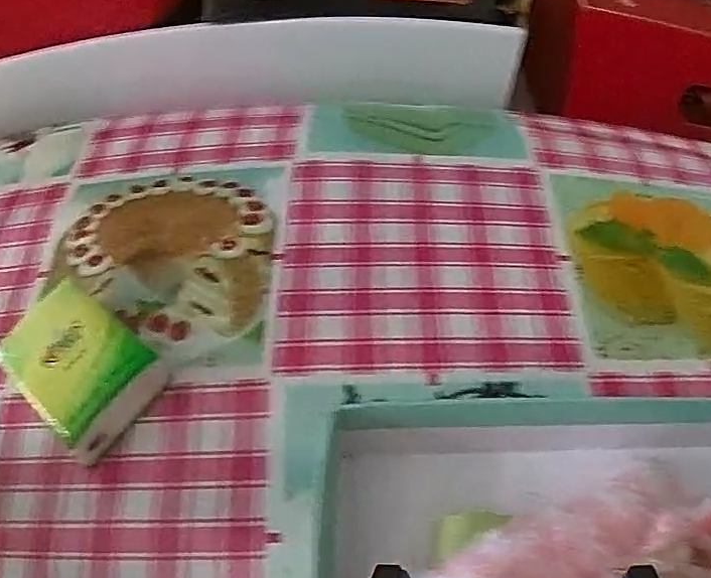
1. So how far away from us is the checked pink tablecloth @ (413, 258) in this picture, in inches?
about 10.4 in
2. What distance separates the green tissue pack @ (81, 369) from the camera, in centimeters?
about 20.6 cm
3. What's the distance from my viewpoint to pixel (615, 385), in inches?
about 8.7 in
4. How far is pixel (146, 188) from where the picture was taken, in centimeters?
about 29.4 cm
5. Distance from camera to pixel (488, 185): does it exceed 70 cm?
no
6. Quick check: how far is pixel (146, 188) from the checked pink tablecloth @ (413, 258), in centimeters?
about 13.8 cm
